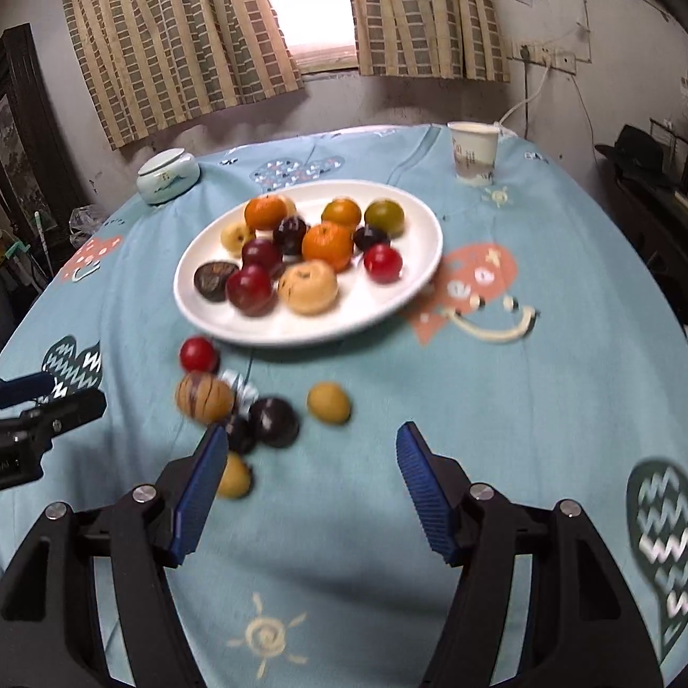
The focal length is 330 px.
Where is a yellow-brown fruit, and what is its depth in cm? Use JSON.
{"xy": [329, 403], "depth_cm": 19.3}
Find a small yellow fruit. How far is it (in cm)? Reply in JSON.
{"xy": [236, 476], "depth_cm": 17.4}
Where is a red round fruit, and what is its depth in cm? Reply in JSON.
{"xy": [199, 354], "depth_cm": 24.0}
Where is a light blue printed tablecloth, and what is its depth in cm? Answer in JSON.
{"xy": [530, 397], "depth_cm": 17.8}
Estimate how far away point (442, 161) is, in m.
0.432
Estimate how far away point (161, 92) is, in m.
0.872
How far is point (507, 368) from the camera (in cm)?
19.6
